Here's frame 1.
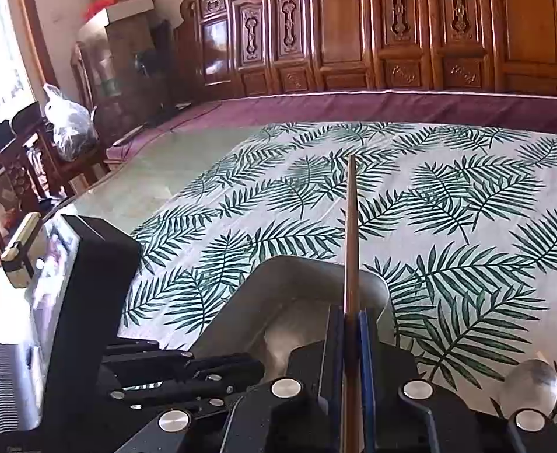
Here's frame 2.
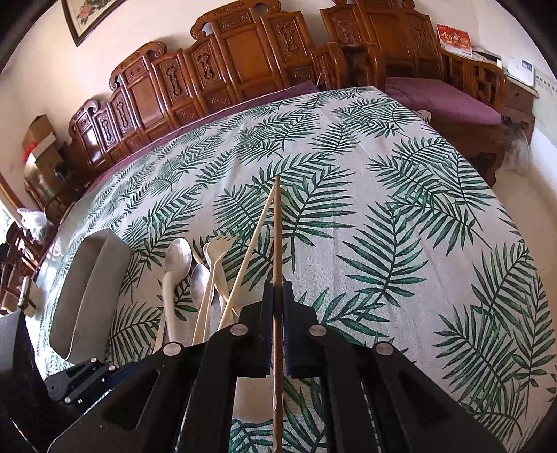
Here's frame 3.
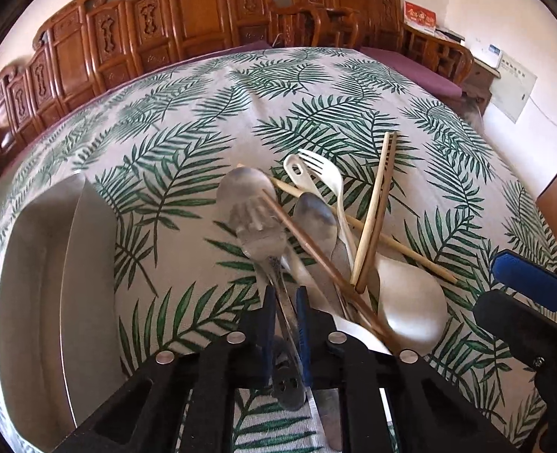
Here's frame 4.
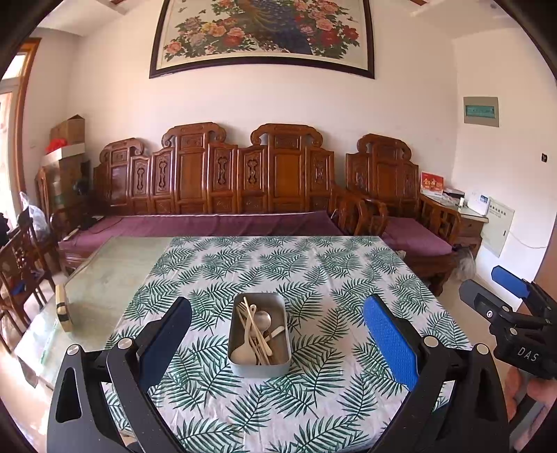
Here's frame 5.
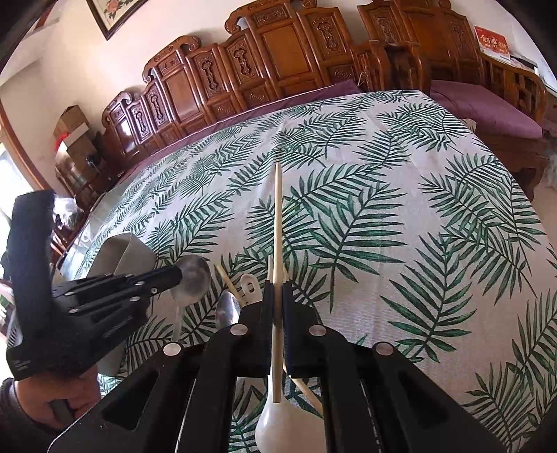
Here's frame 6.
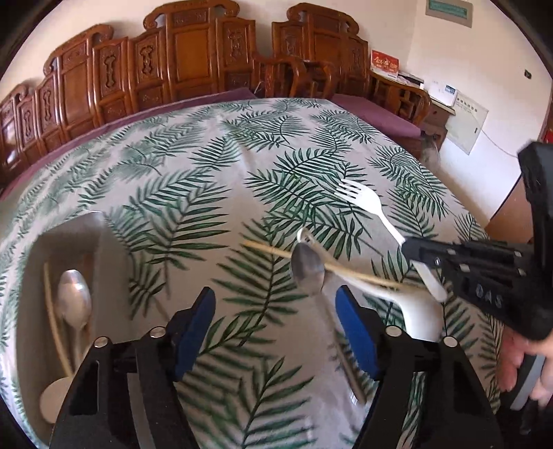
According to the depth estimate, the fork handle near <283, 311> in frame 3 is 0.128 metres from the camera.
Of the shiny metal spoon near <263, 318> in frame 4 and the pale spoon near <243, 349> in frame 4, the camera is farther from the shiny metal spoon.
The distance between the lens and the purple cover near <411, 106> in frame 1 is 0.971 metres.
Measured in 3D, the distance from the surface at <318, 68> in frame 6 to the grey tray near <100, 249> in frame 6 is 0.856 metres.
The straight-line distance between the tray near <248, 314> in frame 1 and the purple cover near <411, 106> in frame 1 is 0.896 metres.
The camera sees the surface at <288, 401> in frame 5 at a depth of 0.118 metres.
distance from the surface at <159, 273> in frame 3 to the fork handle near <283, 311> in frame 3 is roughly 0.088 metres
